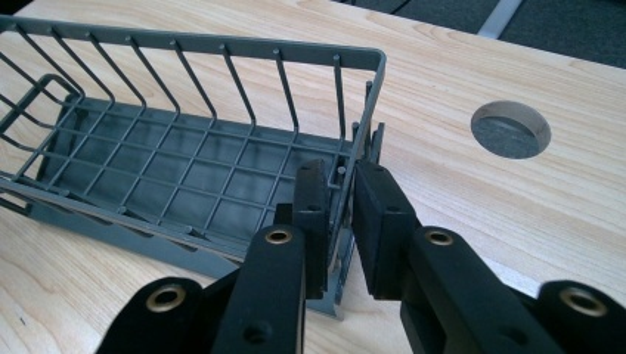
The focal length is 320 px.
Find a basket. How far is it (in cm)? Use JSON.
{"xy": [166, 124], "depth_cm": 22.6}
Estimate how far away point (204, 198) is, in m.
0.200
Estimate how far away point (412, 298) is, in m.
0.075
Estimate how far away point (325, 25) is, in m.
0.300
